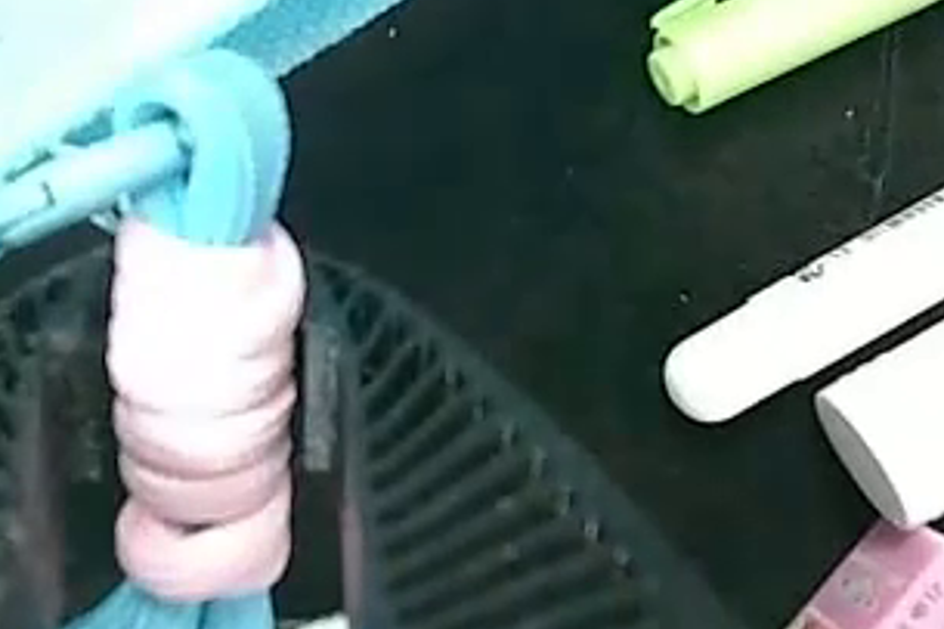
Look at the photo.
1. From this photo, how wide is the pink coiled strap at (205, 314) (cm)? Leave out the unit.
1.5
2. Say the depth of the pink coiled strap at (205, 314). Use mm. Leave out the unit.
114
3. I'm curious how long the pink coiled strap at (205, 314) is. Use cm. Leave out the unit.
3.2
